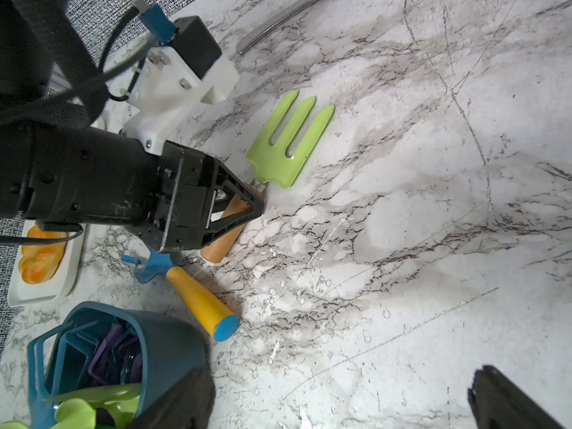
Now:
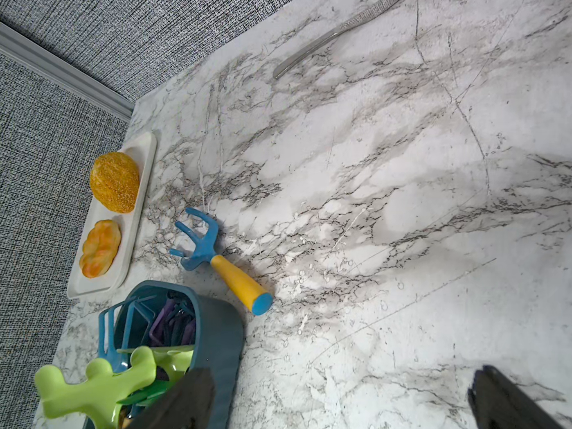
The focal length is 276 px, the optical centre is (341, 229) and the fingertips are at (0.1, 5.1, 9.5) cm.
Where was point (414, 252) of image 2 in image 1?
[402, 275]
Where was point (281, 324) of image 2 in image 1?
[249, 350]
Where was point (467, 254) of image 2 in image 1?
[463, 280]
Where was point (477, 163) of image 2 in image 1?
[477, 170]
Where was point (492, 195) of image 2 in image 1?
[494, 211]
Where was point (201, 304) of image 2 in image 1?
[149, 334]
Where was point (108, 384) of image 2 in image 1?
out of view
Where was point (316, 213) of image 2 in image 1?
[288, 221]
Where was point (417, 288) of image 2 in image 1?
[405, 318]
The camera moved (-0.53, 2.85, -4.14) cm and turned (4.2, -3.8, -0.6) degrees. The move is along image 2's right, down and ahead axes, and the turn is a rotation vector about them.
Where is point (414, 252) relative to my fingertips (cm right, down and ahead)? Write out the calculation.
Same point in image 1: (402, 275)
Lens distortion: small
Without the rotation = (402, 275) rotated by (-4.2, 3.8, 0.6) degrees = (422, 298)
Parallax in y = 298 − 252 = 46 px
Pixels from centre = 298 − 229 = 69 px
Depth = (focal length × move down − pixels from centre × move ahead) ÷ parallax = (276 × 2.85 − 69 × (-4.14)) ÷ 46 = (786.6 − (-285.66)) ÷ 46 = 1072.26 ÷ 46 = 23.3 cm
Right of the camera ≈ 6.1 cm
Down from the camera ≈ 1.8 cm
From the fingertips = (right, down, depth) − fingertips = (6.1, 1.8, 23.3) − (0.1, 5.1, 9.5) = (6.0, -3.3, 13.8) cm
Is that point where the fingertips would close? no
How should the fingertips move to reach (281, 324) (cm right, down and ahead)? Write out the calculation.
Same point in image 1: (249, 350)
Lens distortion: small
Without the rotation = (249, 350) rotated by (-4.2, 3.8, 0.6) degrees = (265, 371)
Parallax in y = 371 − 324 = 47 px
Pixels from centre = 371 − 229 = 142 px
Depth = (focal length × move down − pixels from centre × move ahead) ÷ parallax = (276 × 2.85 − 142 × (-4.14)) ÷ 47 = (786.6 − (-587.88)) ÷ 47 = 1374.48 ÷ 47 = 29.2 cm
Right of the camera ≈ -6.4 cm
Down from the camera ≈ 9.3 cm
From the fingertips = (right, down, depth) − fingertips = (-6.4, 9.3, 29.2) − (0.1, 5.1, 9.5) = (-6.5, 4.2, 19.7) cm
Is that point where the fingertips would close? no
